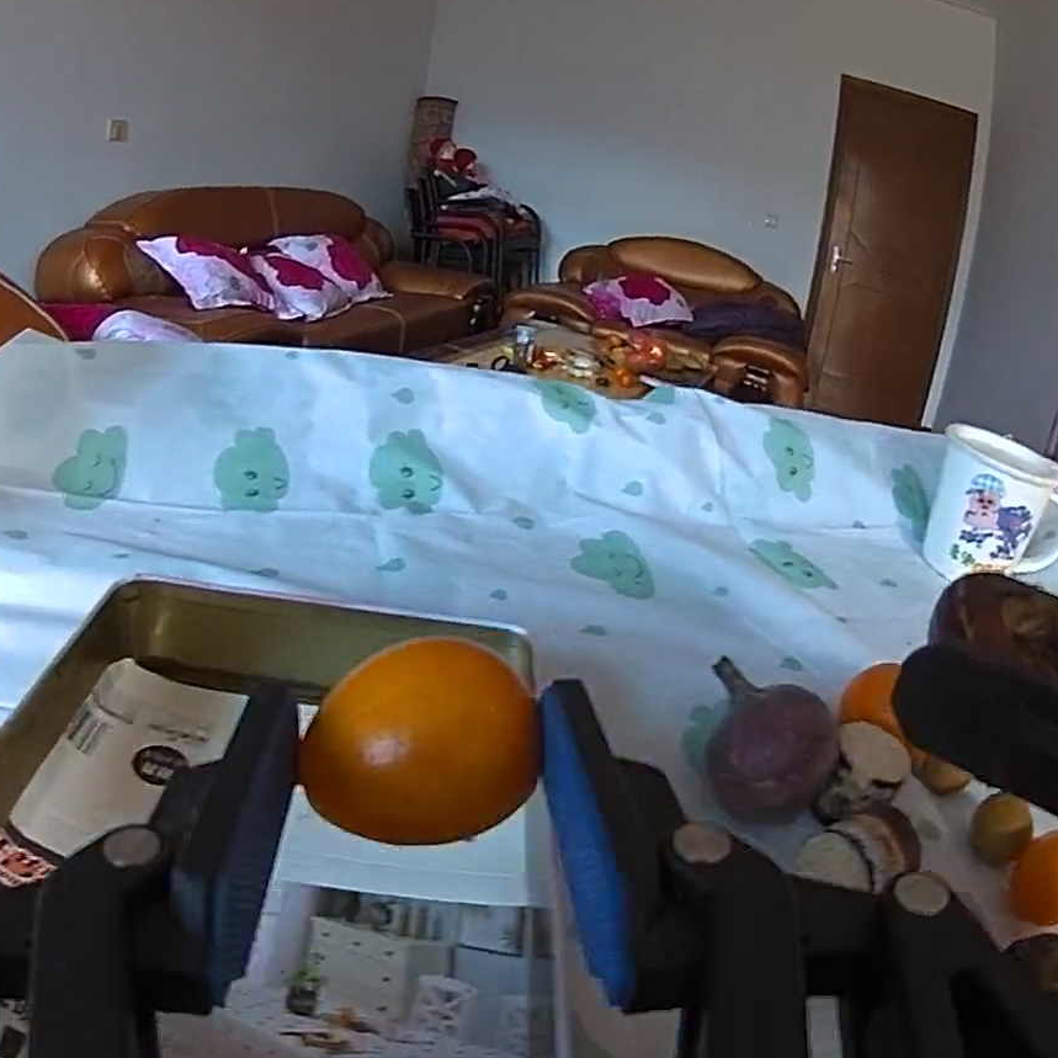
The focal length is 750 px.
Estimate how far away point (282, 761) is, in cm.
10.4
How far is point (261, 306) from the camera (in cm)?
253.1
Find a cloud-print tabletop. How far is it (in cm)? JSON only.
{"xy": [439, 509], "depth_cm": 44.3}
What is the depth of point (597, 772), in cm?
9.3
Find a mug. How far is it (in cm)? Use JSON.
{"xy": [992, 515], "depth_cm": 40.1}
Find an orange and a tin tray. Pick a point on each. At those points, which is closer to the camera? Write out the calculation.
Orange: at (418, 739), depth ~ 10.9 cm
Tin tray: at (314, 625), depth ~ 26.0 cm
Comparison: 10.9 < 26.0
Answer: orange
